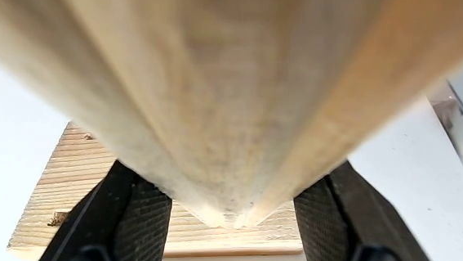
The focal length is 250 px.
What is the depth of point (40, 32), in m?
0.039
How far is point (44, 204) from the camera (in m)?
0.176
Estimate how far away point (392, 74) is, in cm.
4.3
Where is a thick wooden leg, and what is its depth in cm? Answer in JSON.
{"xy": [217, 52], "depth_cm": 3.9}
